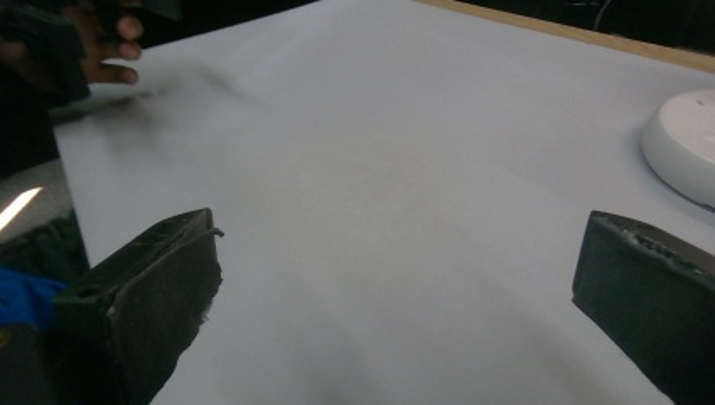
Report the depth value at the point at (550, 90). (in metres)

Roughly 0.333 metres from the viewpoint.

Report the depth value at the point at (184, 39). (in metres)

Roughly 0.516 metres from the viewpoint.

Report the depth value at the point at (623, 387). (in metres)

Roughly 0.149 metres from the viewpoint.

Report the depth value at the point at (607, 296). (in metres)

Roughly 0.078 metres from the viewpoint.

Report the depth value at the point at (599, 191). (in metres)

Roughly 0.233 metres from the viewpoint.

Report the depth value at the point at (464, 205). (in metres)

Roughly 0.233 metres from the viewpoint.

